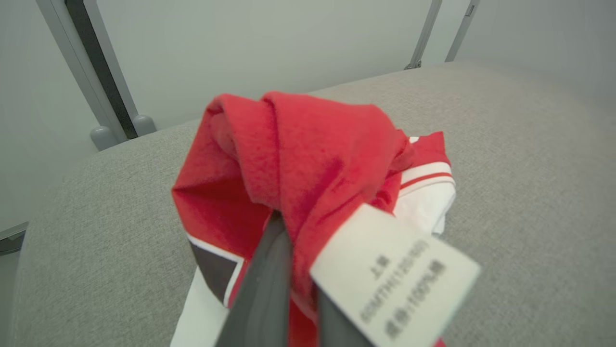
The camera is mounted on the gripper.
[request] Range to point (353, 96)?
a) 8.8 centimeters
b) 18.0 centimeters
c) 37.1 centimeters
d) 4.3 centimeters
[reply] c)
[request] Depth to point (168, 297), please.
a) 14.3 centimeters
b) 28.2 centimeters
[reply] a)
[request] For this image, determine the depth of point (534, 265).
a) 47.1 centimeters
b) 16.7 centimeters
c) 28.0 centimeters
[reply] b)
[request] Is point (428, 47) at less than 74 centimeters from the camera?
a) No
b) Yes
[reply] a)
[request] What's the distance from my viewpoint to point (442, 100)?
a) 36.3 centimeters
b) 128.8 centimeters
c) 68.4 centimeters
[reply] a)
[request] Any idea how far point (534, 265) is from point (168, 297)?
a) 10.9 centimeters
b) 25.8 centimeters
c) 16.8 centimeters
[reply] b)
